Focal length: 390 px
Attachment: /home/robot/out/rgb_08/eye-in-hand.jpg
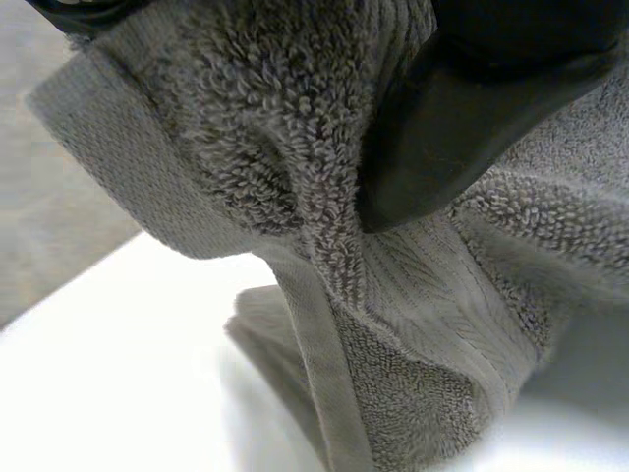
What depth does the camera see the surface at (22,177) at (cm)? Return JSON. {"value_cm": 53.7}
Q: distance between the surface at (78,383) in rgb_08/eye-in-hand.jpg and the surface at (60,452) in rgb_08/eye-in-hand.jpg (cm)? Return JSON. {"value_cm": 8.0}
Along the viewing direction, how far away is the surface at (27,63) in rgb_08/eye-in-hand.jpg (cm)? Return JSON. {"value_cm": 50.4}
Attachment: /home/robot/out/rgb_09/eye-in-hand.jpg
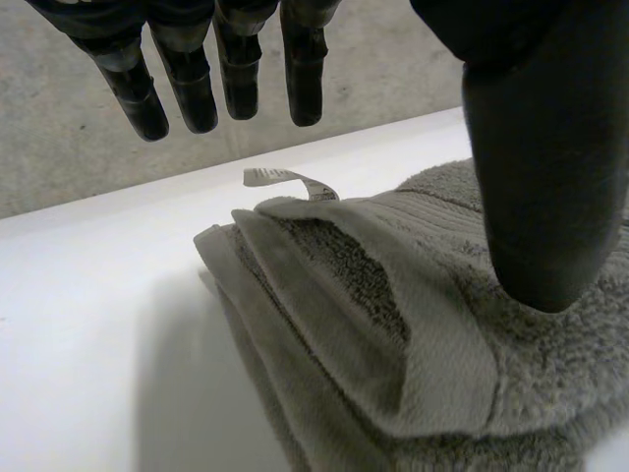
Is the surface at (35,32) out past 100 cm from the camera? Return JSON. {"value": false}
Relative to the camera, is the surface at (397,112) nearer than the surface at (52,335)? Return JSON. {"value": false}
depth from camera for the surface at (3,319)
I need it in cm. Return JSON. {"value_cm": 26.7}
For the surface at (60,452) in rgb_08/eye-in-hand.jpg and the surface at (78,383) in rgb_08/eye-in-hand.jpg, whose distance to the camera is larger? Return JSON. {"value": "surface at (78,383) in rgb_08/eye-in-hand.jpg"}
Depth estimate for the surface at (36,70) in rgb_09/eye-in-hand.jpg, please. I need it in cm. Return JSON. {"value_cm": 51.2}
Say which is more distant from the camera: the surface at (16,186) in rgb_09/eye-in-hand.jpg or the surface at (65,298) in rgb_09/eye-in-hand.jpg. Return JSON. {"value": "surface at (16,186) in rgb_09/eye-in-hand.jpg"}
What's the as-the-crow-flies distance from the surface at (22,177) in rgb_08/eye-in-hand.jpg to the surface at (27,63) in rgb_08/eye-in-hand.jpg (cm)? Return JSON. {"value_cm": 15.2}
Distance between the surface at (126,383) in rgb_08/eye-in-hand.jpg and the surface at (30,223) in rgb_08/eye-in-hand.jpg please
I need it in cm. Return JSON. {"value_cm": 35.9}
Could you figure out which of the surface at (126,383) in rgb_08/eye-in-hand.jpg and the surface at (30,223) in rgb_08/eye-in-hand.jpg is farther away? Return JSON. {"value": "surface at (30,223) in rgb_08/eye-in-hand.jpg"}
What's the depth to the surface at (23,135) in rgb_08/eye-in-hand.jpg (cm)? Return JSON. {"value_cm": 52.4}
